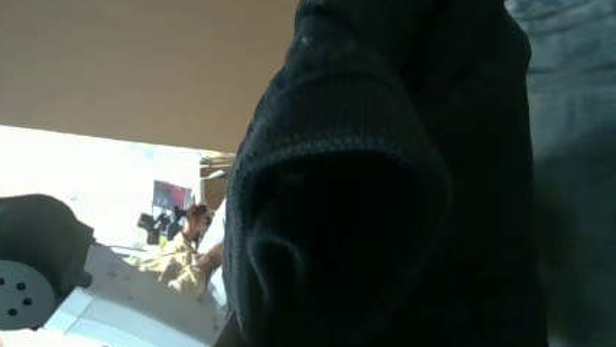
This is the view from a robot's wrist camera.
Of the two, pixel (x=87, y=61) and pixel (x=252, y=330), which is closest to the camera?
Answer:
Pixel (x=252, y=330)
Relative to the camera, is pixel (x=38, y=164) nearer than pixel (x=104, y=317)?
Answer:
No
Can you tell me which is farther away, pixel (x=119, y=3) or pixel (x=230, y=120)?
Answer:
Pixel (x=230, y=120)
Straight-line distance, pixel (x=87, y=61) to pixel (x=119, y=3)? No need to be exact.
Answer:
12 centimetres
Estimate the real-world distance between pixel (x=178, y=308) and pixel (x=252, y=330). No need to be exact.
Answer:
34 centimetres
